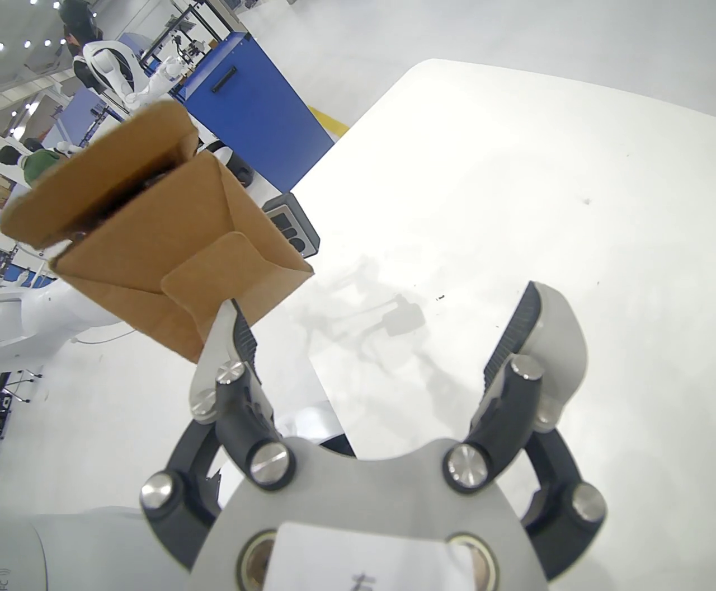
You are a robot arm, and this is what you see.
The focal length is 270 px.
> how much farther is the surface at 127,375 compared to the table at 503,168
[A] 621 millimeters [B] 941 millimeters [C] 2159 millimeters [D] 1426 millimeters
D
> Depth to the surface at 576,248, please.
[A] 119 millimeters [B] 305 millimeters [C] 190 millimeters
B
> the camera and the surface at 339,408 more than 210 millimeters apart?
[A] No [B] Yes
B
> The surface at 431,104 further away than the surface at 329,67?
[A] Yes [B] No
B
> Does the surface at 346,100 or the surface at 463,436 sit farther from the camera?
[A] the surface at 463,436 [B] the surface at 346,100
B
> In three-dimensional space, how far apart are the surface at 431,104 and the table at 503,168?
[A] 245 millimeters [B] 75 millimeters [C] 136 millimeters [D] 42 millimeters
A
